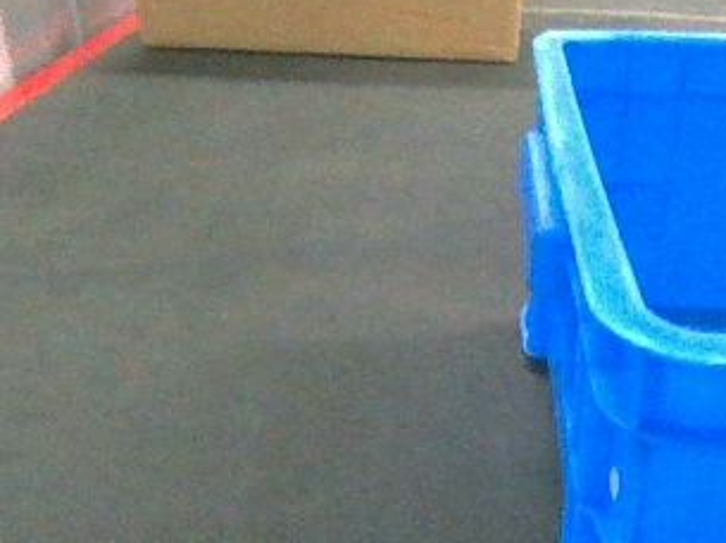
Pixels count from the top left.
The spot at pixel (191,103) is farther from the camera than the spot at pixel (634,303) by 80.6 cm.
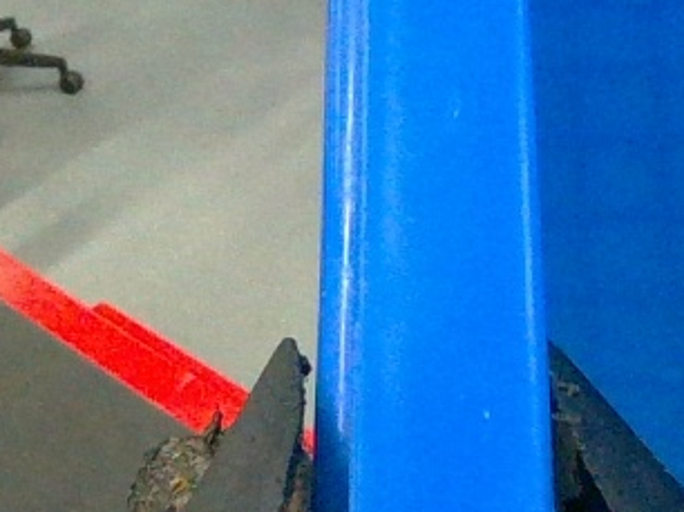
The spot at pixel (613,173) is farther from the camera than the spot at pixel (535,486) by 17.3 cm.
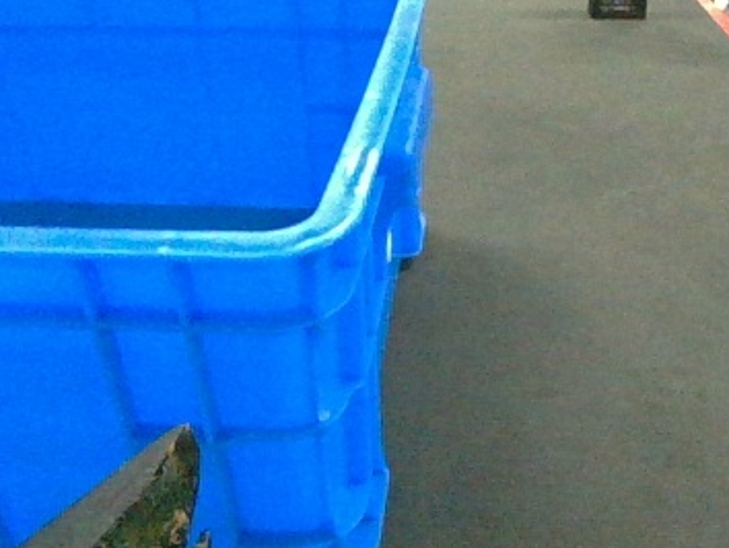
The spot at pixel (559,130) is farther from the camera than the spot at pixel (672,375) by 32.3 cm.
